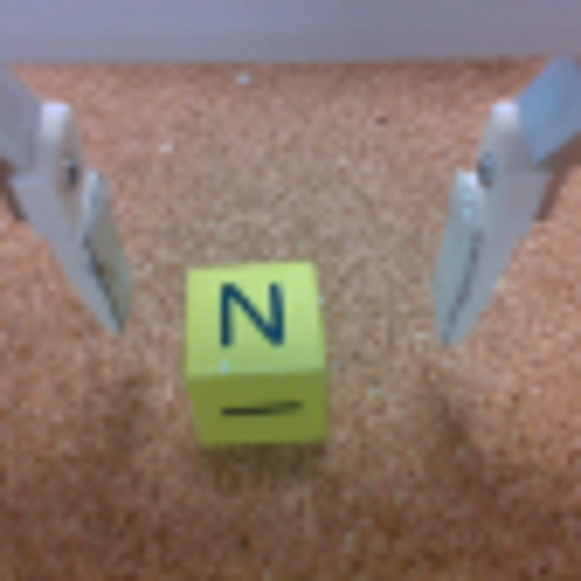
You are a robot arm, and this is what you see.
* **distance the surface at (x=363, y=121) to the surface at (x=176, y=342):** 12.3 cm
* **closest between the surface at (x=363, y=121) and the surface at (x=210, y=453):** The surface at (x=210, y=453)
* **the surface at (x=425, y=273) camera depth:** 23.8 cm
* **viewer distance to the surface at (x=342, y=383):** 21.3 cm
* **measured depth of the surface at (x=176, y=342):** 22.3 cm
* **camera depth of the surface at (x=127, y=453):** 20.0 cm
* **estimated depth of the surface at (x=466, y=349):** 22.0 cm
